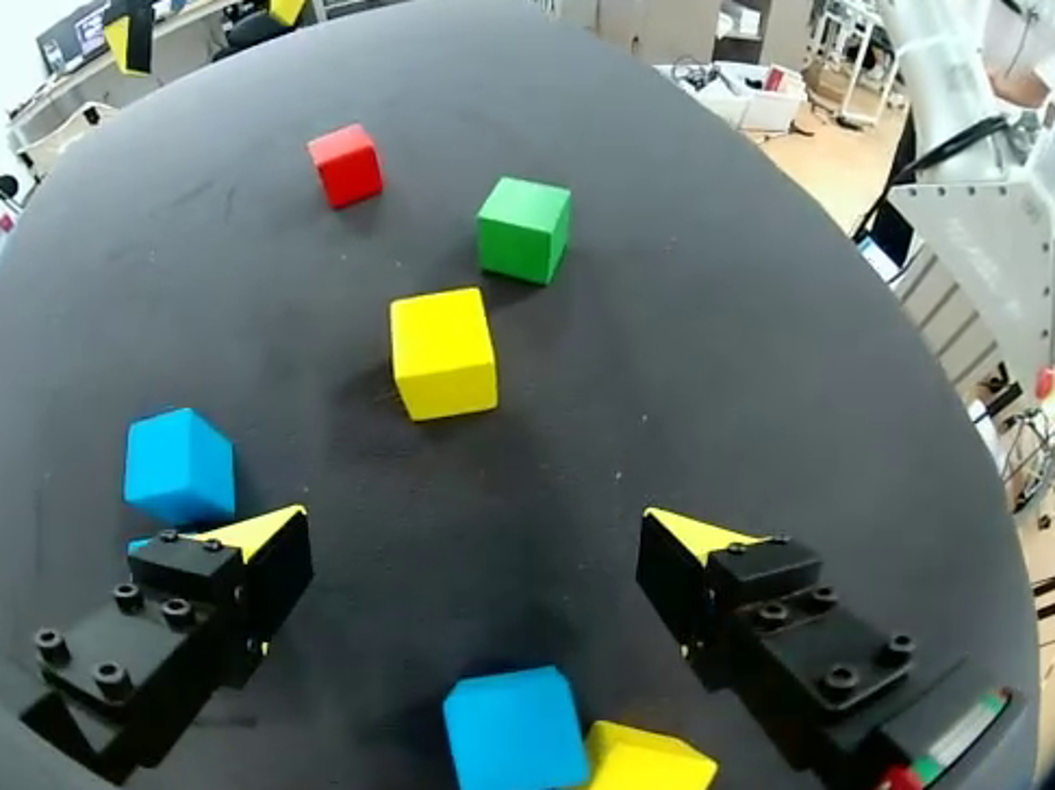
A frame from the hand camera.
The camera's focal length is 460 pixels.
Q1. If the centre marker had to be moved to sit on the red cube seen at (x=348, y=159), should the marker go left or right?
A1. left

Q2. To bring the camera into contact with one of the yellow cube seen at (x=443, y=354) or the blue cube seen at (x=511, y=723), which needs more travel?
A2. the yellow cube

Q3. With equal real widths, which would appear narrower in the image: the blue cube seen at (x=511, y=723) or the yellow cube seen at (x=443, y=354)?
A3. the yellow cube

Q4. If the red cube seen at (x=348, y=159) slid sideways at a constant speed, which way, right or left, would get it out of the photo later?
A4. right

